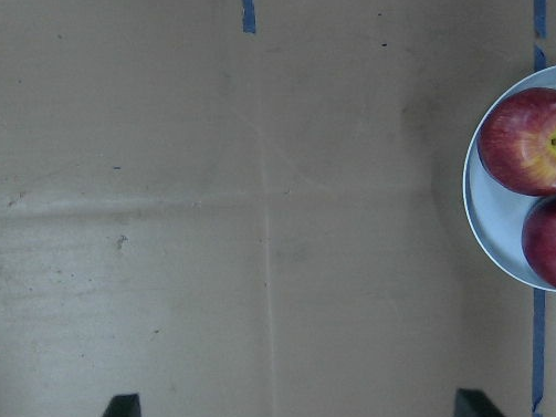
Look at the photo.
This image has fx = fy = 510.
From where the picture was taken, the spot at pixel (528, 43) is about 17 in away.
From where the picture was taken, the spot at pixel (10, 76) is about 16 in away.
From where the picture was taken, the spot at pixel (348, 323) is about 17 in away.
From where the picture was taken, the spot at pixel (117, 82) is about 16 in away.
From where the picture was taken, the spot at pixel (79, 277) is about 17 in away.
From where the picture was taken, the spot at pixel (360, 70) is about 17 in away.
